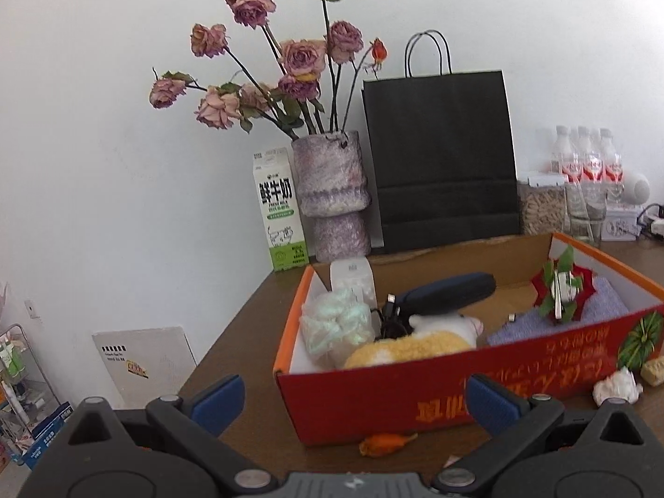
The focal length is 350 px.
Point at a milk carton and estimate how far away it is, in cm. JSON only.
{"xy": [271, 169], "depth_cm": 61.4}
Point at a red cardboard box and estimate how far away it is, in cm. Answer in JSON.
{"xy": [334, 407], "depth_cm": 22.4}
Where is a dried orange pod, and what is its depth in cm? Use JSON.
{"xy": [380, 445], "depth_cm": 22.5}
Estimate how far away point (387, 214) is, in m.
0.610
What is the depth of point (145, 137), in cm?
68.8
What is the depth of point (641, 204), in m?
0.594
